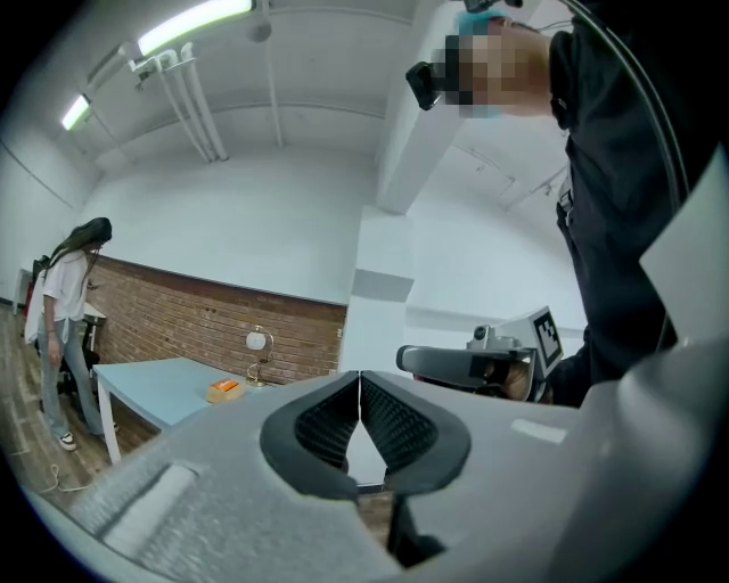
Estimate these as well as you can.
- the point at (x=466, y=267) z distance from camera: 155.6 cm
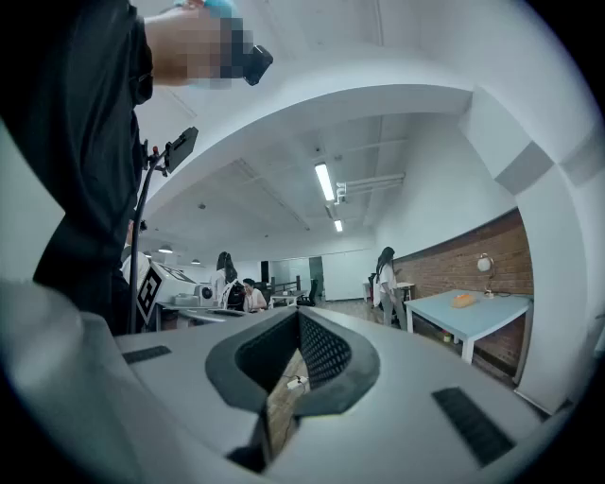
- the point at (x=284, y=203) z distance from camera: 392.8 cm
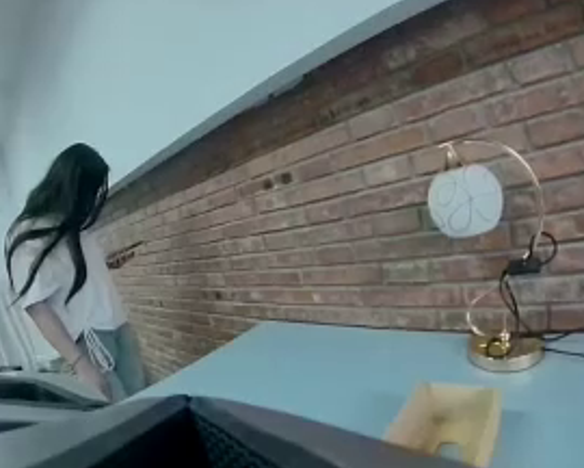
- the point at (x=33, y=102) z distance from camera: 204.3 cm
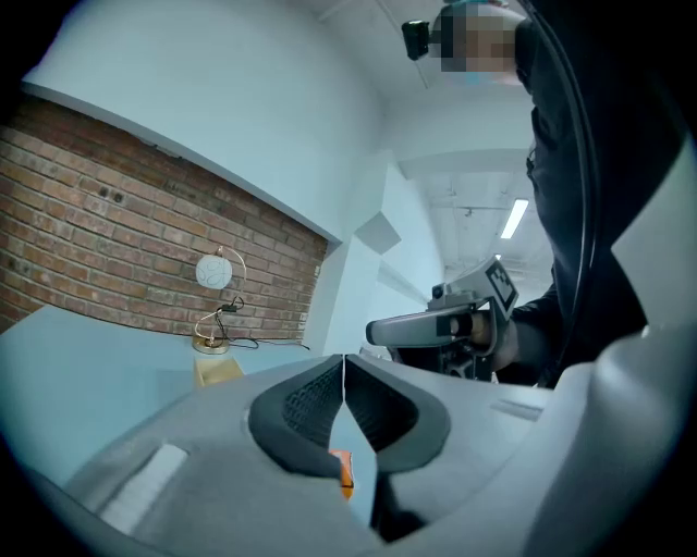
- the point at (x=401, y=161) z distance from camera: 107.5 cm
